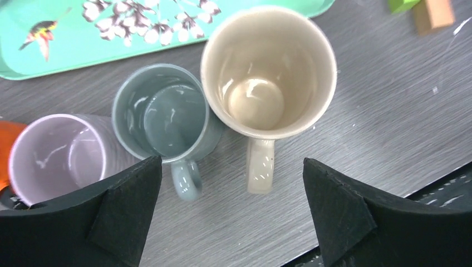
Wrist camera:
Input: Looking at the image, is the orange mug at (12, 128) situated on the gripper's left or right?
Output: left
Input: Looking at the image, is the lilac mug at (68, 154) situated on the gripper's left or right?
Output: left
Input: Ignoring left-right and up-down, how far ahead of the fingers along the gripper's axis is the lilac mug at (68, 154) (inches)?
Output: 3.5
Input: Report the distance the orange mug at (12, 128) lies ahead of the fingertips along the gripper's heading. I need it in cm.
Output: 8.5
